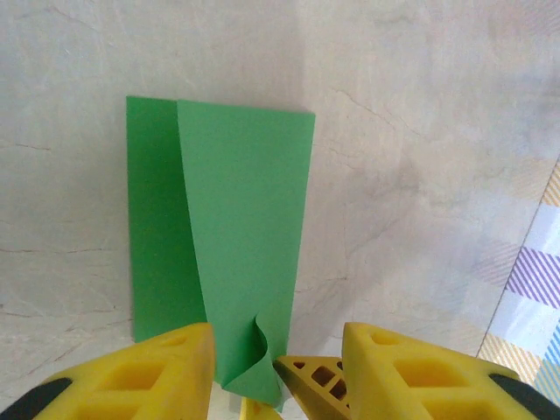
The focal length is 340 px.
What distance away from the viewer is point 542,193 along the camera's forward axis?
579 mm

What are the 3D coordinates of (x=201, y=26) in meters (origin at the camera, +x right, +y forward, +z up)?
(-0.028, 0.131, 0.071)

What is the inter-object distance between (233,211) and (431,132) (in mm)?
192

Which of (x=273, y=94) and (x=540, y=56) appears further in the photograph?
(x=540, y=56)

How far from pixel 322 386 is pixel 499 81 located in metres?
0.326

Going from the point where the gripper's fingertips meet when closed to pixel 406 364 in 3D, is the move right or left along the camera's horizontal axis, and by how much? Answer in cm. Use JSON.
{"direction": "right", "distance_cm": 2.6}

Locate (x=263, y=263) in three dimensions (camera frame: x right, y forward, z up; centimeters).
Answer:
(-0.6, 18.4, -2.8)

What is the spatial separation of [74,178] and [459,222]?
1.186ft

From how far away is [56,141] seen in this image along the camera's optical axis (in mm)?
111

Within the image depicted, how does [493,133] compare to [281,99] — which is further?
[493,133]

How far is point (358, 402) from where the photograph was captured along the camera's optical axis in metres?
0.080

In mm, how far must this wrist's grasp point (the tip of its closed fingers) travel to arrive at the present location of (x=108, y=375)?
43

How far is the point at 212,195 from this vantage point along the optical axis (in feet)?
0.494

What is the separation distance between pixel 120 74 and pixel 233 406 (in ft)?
0.615

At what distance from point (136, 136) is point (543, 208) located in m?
0.730

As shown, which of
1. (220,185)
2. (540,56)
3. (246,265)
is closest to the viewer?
(220,185)

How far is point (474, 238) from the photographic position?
408 mm

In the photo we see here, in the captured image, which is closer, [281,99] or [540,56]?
[281,99]

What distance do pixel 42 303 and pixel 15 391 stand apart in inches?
1.36

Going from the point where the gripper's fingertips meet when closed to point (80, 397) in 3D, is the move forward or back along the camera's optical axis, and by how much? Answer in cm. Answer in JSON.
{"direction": "back", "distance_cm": 3.5}

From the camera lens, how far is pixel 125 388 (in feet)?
0.234

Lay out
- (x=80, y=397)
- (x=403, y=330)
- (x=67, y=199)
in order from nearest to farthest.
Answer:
(x=80, y=397)
(x=67, y=199)
(x=403, y=330)

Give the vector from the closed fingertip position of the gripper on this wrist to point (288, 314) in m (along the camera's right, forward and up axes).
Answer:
(0.007, 0.119, -0.029)

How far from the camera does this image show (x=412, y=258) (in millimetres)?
310

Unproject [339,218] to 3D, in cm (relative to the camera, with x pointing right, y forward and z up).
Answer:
(4.2, 22.2, -0.5)

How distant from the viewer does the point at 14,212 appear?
4.28 inches

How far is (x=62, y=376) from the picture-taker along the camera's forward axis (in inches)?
2.55
